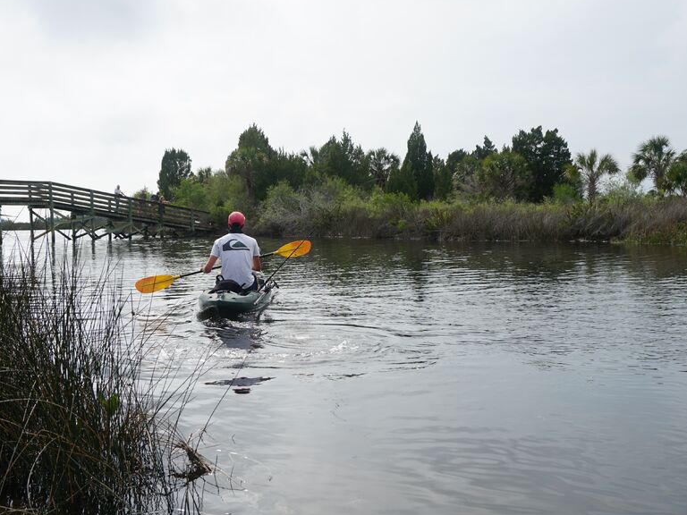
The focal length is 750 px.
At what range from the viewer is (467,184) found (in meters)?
59.4

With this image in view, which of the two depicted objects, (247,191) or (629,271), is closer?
(629,271)

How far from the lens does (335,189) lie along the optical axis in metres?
57.4

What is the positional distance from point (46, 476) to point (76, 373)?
636mm

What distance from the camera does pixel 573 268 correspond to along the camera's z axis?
22.9m

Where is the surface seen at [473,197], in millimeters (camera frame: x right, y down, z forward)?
(9329, -4333, 54148)

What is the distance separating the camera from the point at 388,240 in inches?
1822

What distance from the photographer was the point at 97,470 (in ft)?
14.7

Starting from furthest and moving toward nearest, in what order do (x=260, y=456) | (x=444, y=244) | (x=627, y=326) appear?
(x=444, y=244)
(x=627, y=326)
(x=260, y=456)

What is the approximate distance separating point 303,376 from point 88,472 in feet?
14.4

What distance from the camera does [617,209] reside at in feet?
125

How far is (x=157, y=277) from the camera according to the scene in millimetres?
11392

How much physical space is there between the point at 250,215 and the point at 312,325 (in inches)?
1936

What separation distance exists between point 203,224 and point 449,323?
4619cm

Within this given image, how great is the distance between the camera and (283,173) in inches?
2578

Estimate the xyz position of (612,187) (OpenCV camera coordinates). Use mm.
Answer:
(16436, -4297, 46387)

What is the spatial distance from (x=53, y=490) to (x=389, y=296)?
12.6 metres

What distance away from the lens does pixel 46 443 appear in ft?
14.2

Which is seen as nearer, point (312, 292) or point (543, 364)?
point (543, 364)

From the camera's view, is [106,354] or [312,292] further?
[312,292]

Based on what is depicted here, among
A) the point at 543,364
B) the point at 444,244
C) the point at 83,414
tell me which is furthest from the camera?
the point at 444,244

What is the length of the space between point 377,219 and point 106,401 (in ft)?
149

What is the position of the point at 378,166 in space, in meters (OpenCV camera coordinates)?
(3.34, -8.62, 71.40)
